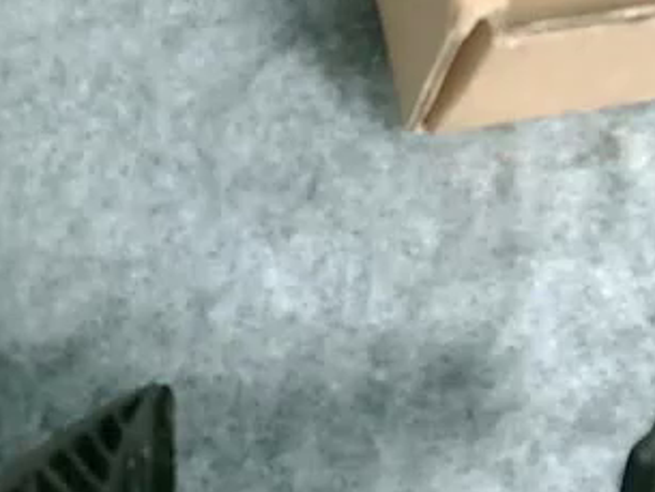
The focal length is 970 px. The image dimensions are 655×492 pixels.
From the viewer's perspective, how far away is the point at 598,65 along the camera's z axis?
0.136 meters

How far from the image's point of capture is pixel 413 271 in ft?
0.511

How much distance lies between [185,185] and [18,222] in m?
0.027

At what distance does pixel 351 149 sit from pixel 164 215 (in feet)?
0.106

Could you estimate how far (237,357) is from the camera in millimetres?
150

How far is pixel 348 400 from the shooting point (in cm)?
15.0

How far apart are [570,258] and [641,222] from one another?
0.013 meters

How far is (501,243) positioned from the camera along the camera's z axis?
0.520 ft

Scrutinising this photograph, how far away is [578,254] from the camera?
160mm

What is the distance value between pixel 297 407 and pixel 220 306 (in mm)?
20

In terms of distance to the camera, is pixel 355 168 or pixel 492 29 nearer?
pixel 492 29

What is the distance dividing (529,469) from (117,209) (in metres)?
0.076

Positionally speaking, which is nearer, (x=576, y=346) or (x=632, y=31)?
(x=632, y=31)

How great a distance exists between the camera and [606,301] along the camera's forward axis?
0.521 feet

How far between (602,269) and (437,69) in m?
0.052

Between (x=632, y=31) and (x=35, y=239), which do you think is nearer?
(x=632, y=31)

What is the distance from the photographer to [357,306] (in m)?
0.154

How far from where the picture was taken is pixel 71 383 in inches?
5.74

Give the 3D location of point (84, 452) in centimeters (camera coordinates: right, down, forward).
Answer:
(-2.8, 2.4, 11.1)

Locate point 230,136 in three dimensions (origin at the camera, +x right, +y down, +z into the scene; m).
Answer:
(-0.016, -0.018, 0.156)

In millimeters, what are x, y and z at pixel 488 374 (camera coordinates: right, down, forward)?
(25, 20, 154)
